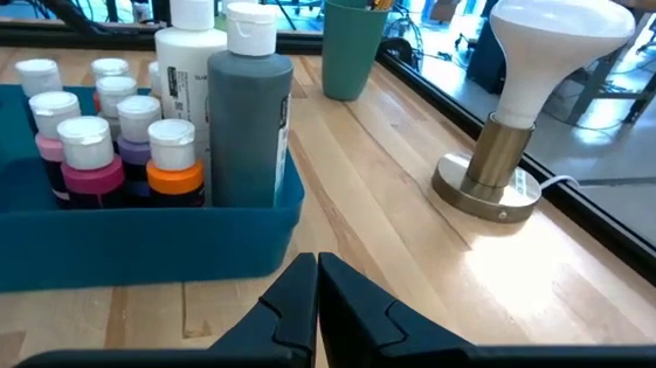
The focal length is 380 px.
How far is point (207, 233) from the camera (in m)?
0.227
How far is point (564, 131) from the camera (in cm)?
295.7
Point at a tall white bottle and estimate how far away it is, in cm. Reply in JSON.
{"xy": [190, 41], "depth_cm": 23.3}
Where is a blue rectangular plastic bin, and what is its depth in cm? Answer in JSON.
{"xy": [0, 243], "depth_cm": 20.8}
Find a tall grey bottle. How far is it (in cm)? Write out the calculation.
Pixel: (249, 74)
Edge pixels: (209, 105), (289, 105)
Size in the image = 289 − 209 = 80 px
Real size ≈ 4.6 cm
Distance from the camera = focal length × real size / size in the image = 380 × 4.6 / 80 = 21.8 cm
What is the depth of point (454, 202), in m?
0.360
